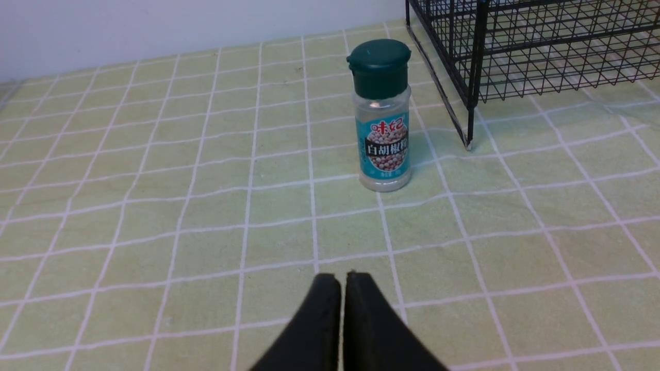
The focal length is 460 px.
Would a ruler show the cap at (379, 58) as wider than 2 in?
No.
